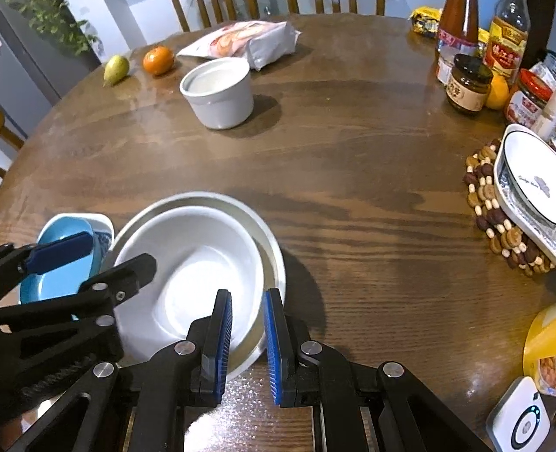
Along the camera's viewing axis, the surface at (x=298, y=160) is 10.8 inches out.
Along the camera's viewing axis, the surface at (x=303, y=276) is 8.5 inches out.
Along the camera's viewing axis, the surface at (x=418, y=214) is 9.0 inches out.
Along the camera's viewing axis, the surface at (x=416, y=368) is 6.7 inches out.
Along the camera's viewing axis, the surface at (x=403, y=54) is 14.5 inches out.
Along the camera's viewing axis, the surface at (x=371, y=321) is 7.6 inches out.
